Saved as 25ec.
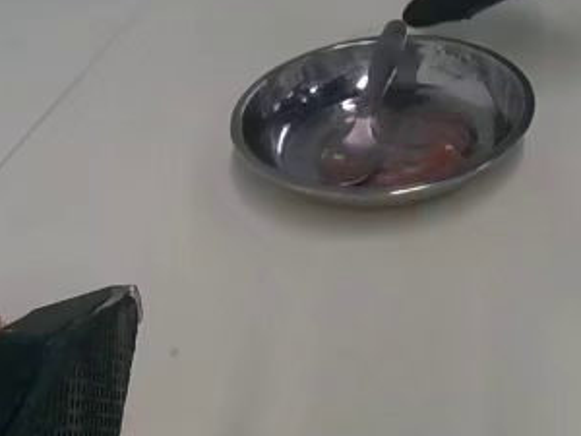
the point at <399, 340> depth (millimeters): 272
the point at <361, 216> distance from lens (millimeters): 331
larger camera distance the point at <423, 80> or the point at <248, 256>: point at <423, 80>
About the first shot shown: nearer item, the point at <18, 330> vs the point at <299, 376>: point at <18, 330>
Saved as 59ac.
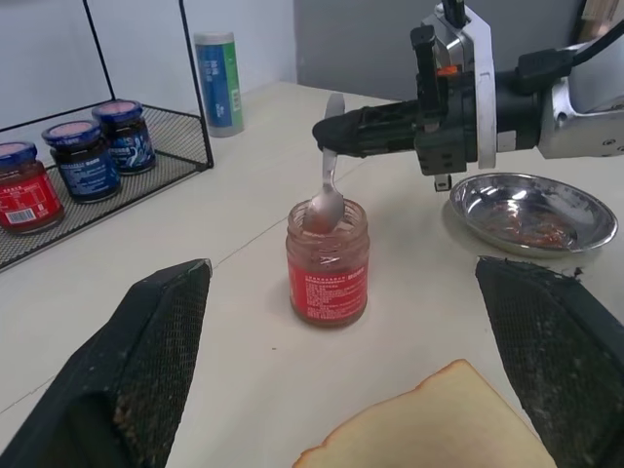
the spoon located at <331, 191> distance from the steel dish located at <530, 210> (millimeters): 239
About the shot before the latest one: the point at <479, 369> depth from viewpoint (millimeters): 256
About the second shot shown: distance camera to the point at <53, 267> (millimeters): 341
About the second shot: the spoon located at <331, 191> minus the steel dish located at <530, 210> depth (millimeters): -123
